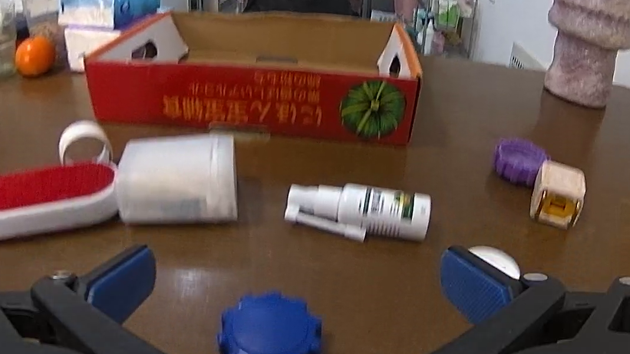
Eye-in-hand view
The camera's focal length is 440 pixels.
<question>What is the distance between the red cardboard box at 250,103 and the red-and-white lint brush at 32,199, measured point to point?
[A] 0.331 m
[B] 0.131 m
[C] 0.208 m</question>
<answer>C</answer>
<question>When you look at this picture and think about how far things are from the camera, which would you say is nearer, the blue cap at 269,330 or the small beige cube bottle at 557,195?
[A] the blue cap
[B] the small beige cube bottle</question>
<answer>A</answer>
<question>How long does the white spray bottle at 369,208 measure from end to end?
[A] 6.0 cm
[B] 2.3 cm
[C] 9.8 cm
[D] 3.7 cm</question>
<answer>C</answer>
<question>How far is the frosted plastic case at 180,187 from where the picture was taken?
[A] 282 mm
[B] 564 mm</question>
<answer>A</answer>
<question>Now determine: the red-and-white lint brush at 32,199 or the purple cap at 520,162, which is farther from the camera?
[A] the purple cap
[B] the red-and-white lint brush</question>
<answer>A</answer>
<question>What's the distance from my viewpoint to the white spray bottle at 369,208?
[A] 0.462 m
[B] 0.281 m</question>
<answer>B</answer>
